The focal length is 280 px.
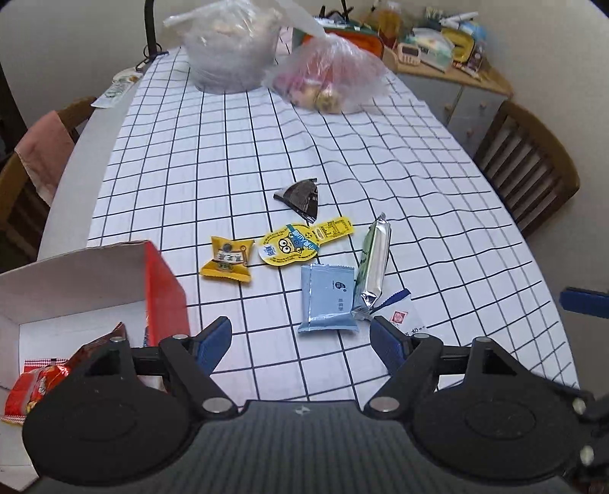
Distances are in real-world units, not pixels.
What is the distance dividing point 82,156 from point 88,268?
358 mm

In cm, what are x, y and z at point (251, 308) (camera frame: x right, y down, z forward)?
(-5.4, 6.0, 29.9)

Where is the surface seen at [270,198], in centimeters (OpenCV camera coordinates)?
(-4.2, -7.3, 37.9)

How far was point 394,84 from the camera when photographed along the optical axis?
611 millimetres

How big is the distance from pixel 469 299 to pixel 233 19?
0.66 m

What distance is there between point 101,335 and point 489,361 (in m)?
0.35

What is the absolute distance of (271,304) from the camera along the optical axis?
30.3 cm

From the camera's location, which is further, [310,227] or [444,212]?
[444,212]

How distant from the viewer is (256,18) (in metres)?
0.43

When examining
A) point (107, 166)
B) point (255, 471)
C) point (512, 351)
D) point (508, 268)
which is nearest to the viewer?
point (255, 471)

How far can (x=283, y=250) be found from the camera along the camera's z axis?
32.8 centimetres

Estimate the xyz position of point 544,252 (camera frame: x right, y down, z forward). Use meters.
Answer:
(0.916, -0.001, 0.784)

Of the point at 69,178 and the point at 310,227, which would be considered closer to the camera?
the point at 310,227

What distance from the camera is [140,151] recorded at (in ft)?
1.36

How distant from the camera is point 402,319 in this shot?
11.28 inches

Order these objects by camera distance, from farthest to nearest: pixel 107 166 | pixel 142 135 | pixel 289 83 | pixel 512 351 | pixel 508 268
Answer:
pixel 289 83 → pixel 142 135 → pixel 107 166 → pixel 508 268 → pixel 512 351

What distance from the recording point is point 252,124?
0.47 metres

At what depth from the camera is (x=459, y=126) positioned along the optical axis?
2.837 ft

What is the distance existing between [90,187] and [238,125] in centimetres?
28.3

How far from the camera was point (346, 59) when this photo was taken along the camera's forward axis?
16.59 inches

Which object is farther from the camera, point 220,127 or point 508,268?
point 220,127

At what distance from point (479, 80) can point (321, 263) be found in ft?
3.22

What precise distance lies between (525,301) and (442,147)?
330 mm
